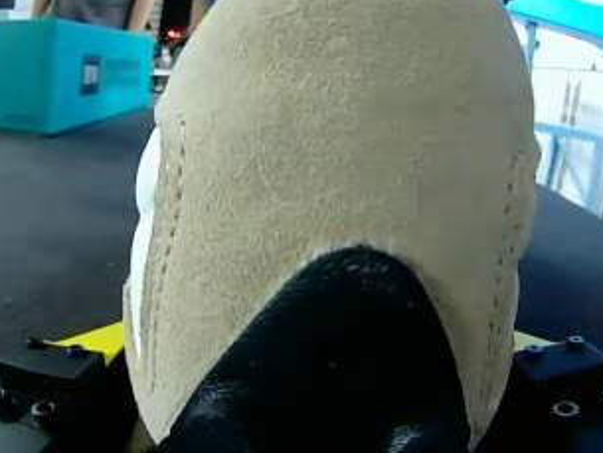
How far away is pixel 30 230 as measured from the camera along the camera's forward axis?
0.21m

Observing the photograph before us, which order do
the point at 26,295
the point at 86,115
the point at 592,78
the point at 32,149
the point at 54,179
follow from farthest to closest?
the point at 592,78
the point at 86,115
the point at 32,149
the point at 54,179
the point at 26,295

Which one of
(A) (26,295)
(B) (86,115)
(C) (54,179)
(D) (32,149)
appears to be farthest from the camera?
(B) (86,115)

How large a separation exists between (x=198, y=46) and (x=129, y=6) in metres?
1.55

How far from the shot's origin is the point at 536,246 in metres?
0.29

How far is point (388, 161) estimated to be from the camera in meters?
0.07

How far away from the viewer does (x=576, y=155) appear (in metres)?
2.52

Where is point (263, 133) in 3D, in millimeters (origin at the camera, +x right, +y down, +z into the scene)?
(-6, -15, 66)

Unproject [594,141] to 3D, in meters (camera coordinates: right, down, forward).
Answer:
(1.748, -0.439, 2.020)

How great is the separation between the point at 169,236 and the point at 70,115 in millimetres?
499

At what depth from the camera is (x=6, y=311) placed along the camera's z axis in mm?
140

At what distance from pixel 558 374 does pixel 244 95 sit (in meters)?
0.09

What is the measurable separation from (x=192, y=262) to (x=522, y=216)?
0.06 metres

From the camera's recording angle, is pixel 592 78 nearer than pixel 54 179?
No

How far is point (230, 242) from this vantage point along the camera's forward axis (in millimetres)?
68

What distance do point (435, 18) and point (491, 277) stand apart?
4.8 centimetres

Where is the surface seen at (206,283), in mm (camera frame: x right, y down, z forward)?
(-16, 10, 69)

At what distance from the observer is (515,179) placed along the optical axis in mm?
71

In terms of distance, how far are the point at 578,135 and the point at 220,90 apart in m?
2.66

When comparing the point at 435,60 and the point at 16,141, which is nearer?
the point at 435,60

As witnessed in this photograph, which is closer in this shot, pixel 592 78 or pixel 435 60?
pixel 435 60

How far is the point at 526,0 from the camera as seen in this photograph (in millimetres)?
1216

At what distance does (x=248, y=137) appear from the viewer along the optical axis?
2.62 inches
